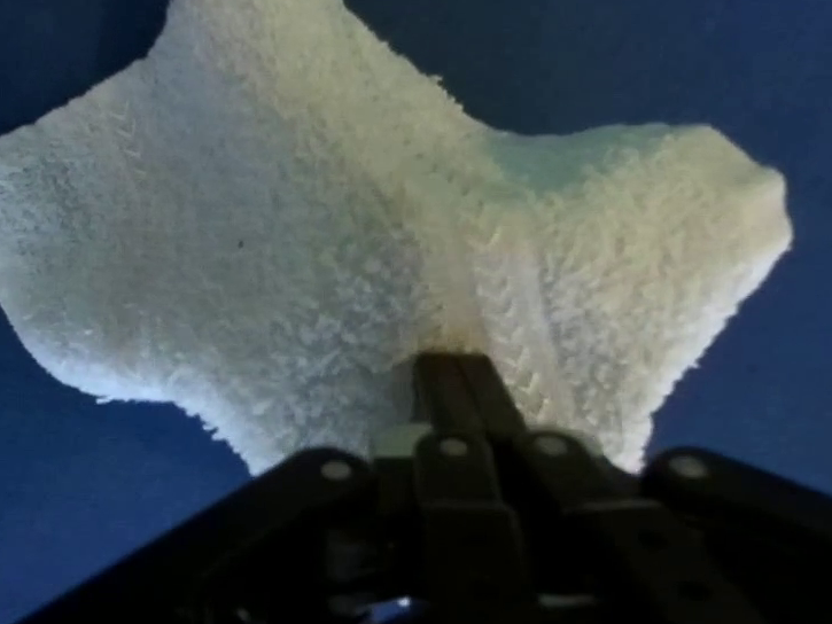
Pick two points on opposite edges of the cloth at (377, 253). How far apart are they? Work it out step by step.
True size ~ 16.8 cm
Endpoints: (53, 111), (673, 383)
Apparent size = sqrt((673 - 53)**2 + (383 - 111)**2) = 677 px
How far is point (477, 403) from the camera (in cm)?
14.5
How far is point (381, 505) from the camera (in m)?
0.122
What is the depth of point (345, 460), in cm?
12.1
